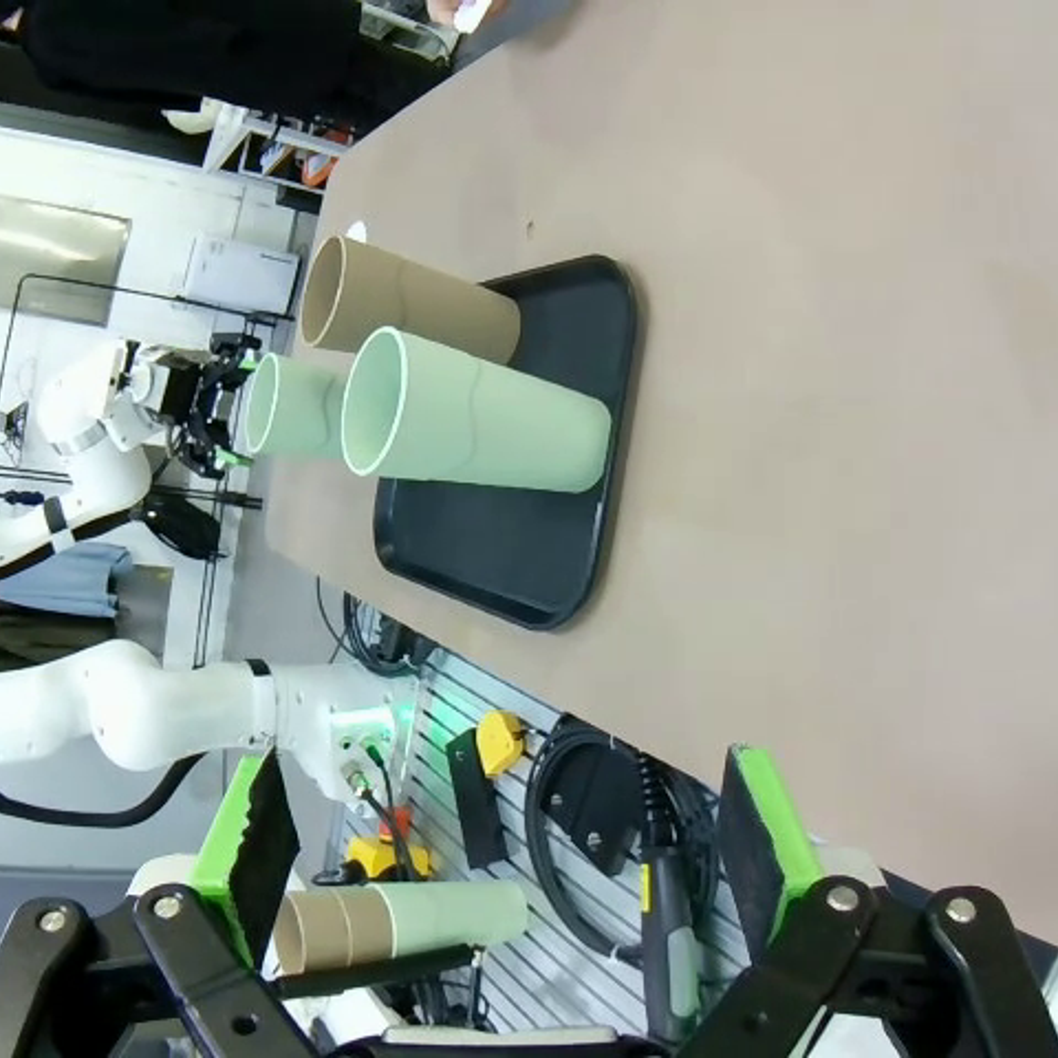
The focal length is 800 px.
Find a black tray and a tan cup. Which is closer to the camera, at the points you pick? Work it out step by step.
Black tray: pixel (516, 552), depth ≈ 59.3 cm
Tan cup: pixel (364, 287), depth ≈ 53.2 cm
Comparison: 53.2 < 59.3
Answer: tan cup
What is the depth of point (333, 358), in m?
0.976
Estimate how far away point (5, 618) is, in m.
3.500
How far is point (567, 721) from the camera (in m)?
0.725
